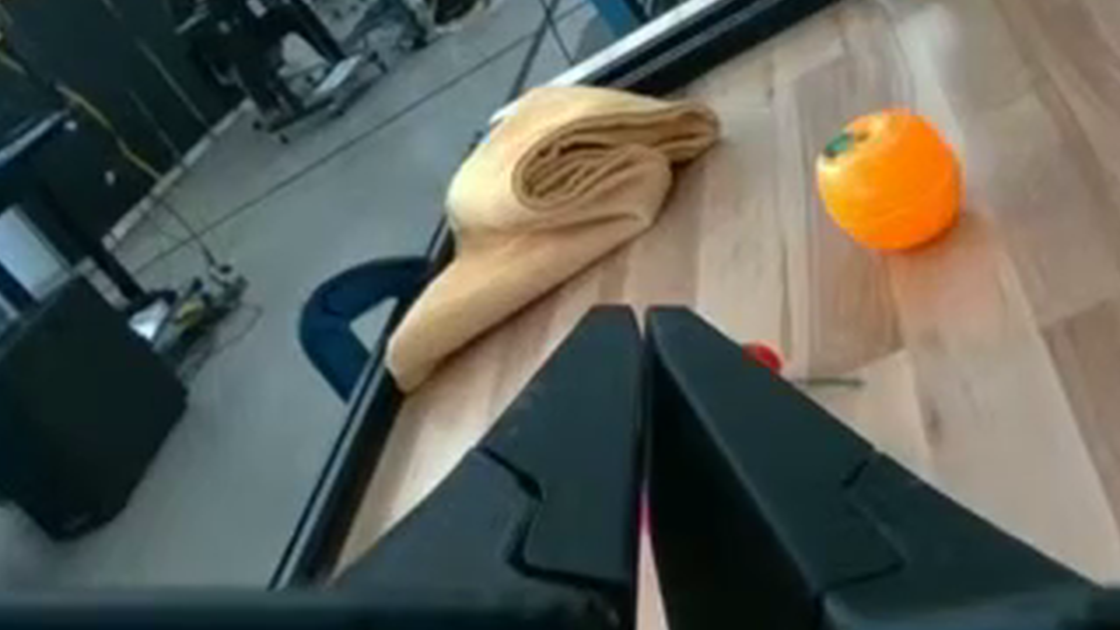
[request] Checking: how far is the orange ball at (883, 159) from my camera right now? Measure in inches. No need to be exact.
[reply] 17
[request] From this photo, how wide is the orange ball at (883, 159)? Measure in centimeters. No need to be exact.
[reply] 5
